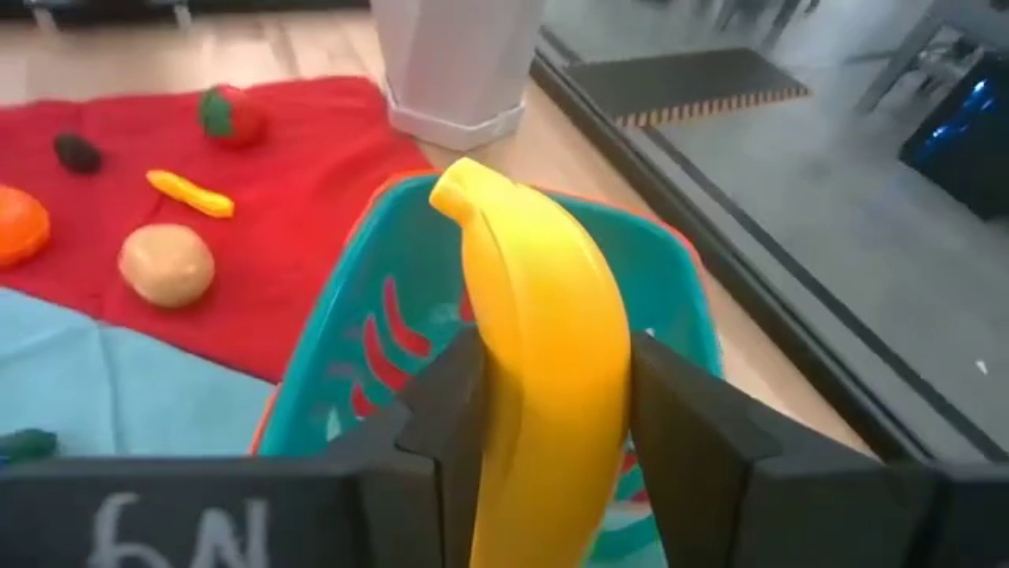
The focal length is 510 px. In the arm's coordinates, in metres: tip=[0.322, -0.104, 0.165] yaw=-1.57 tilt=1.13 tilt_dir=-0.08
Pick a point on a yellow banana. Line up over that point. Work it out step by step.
Yellow banana: at (536, 317)
Going straight down, the gripper lands at: (552, 368)
Gap right in the picture ~ -0.007 m
Gap up in the picture ~ -0.002 m
Picture right, in the arm's axes = (cos(yaw), sin(yaw)) = (cos(-1.57), sin(-1.57)) = (0.001, -1.000)
Picture up, in the arm's axes = (-sin(yaw), cos(yaw)) = (1.000, 0.001)
Move = gap right * picture right + gap up * picture up = -0.007 * (0.001, -1.000) + (-0.002) * (1.000, 0.001) = (-0.002, 0.007) m
Target = tip + move = (0.322, -0.104) + (-0.002, 0.007) = (0.320, -0.097) m
Length of the move = sqrt((-0.002)**2 + 0.007**2) = 0.007 m
Lined up before the move (within 0.02 m)? 0.007 < 0.02, so yes
